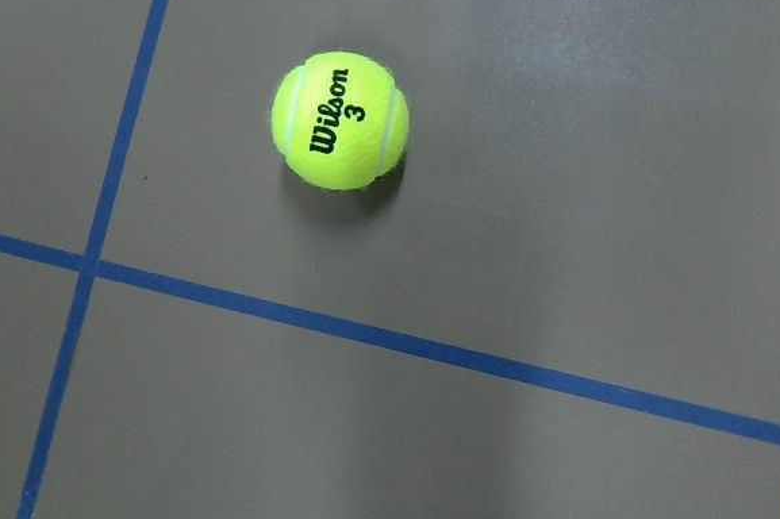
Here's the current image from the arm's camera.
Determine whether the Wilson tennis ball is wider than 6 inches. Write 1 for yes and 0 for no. 0
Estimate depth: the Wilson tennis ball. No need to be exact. 11 inches.
